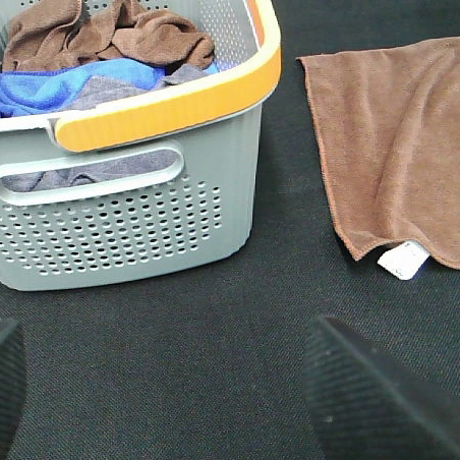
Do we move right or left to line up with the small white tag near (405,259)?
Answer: right
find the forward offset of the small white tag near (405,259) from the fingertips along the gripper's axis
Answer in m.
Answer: 0.261 m
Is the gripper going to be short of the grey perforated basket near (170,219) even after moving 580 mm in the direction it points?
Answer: nope
